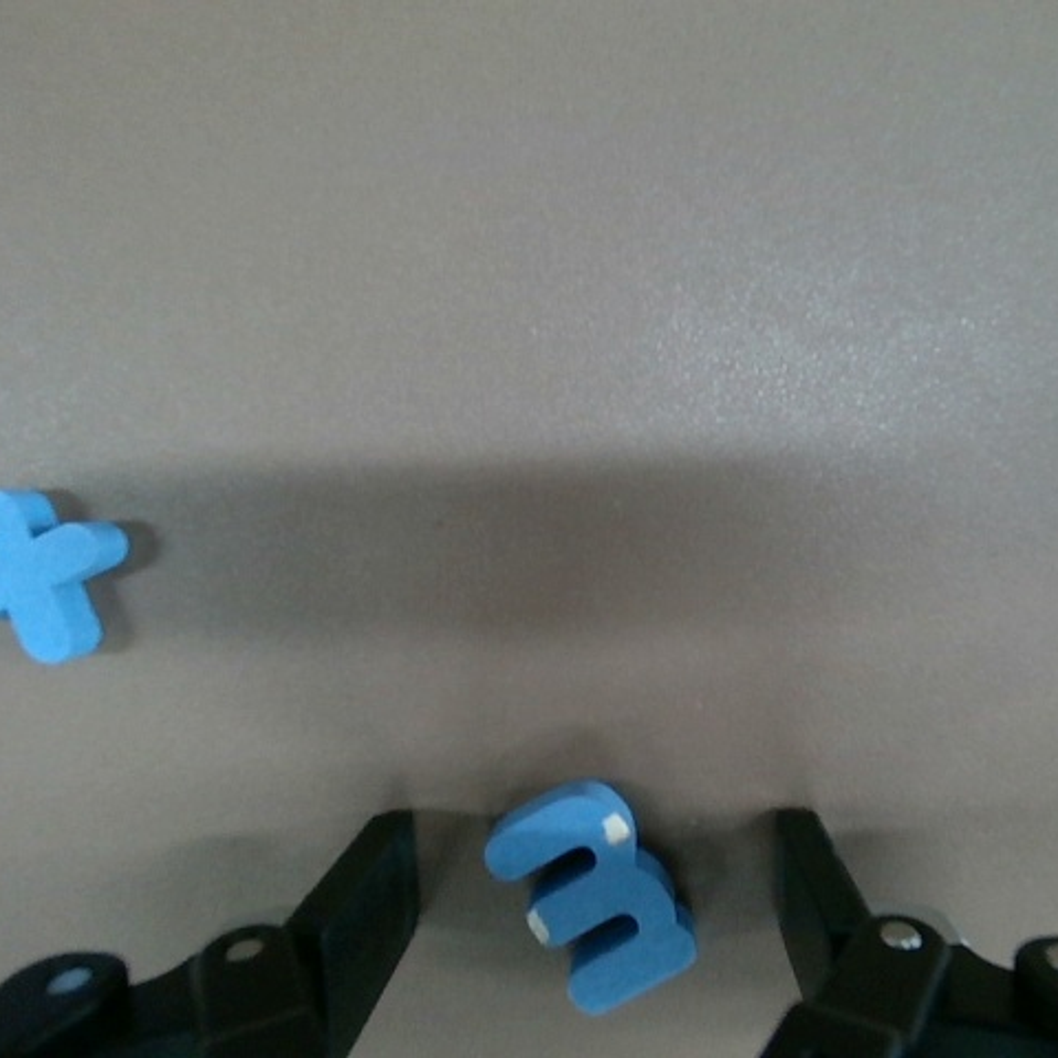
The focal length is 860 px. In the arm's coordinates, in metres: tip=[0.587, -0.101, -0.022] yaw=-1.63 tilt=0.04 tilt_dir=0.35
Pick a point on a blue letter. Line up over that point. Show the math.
Blue letter: at (596, 893)
Where the gripper would land: (594, 843)
Error right in the picture ~ 0.002 m
Error up in the picture ~ 0.000 m
Picture right, in the arm's axes = (cos(yaw), sin(yaw)) = (cos(-1.63), sin(-1.63)) = (-0.059, -0.998)
Picture up, in the arm's axes = (-sin(yaw), cos(yaw)) = (0.998, -0.059)
Move = error right * picture right + error up * picture up = 0.002 * (-0.059, -0.998) + 0.000 * (0.998, -0.059) = (0.000, -0.002) m
New position = tip + move = (0.587, -0.101) + (0.000, -0.002) = (0.587, -0.103) m
Distance to move = sqrt(0.000**2 + (-0.002)**2) = 0.002 m
Lined up before the move (within 0.02 m)? 0.002 < 0.02, so yes
